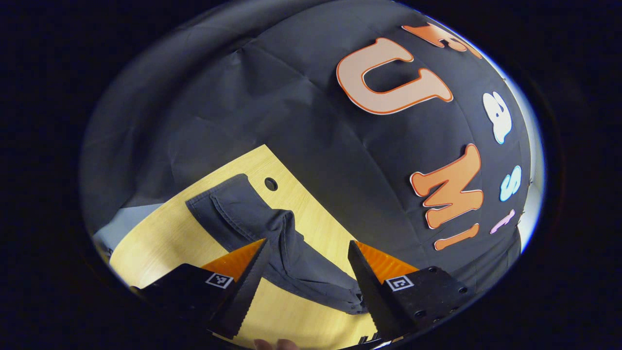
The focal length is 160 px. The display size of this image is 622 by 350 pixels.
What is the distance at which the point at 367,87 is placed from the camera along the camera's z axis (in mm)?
372

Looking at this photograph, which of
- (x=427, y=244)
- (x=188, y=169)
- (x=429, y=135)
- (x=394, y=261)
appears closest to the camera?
(x=394, y=261)

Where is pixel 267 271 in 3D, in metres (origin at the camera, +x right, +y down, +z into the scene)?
(-0.105, 0.264, 0.311)

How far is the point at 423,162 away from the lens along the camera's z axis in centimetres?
41.0

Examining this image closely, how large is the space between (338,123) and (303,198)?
0.366 metres

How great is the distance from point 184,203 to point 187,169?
247 mm

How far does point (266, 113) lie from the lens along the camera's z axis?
53.9cm

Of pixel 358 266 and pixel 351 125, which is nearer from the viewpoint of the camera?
pixel 358 266

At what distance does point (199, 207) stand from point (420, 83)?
2.225 feet

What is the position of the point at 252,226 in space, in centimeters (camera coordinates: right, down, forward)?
(-11.8, 11.2, 28.9)

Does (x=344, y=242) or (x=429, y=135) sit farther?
(x=344, y=242)

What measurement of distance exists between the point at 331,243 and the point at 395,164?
441 mm

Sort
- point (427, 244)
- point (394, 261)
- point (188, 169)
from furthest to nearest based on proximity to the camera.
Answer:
point (427, 244), point (188, 169), point (394, 261)

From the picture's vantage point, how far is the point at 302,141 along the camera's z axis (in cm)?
58.0

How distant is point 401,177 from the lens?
1.575 ft

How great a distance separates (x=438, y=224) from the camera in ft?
1.618

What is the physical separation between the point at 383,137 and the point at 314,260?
0.503 meters

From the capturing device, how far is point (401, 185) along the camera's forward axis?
19.61 inches

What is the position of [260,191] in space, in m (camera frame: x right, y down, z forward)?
(-0.164, 0.052, 0.490)

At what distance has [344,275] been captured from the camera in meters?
0.477

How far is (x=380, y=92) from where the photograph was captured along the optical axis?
360 mm

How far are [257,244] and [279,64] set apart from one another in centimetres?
58.9

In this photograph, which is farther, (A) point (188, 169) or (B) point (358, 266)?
(A) point (188, 169)
